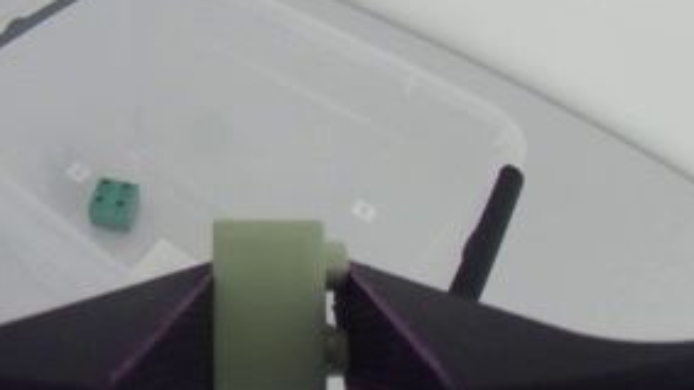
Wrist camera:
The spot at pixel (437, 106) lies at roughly 29 centimetres from the camera.
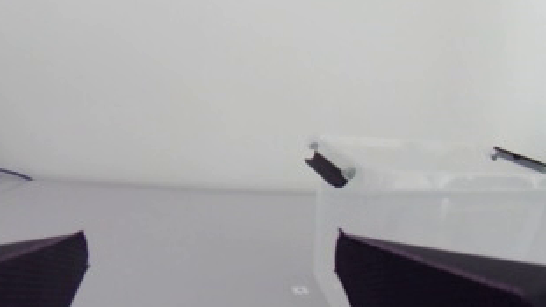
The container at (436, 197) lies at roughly 33 centimetres from the camera.
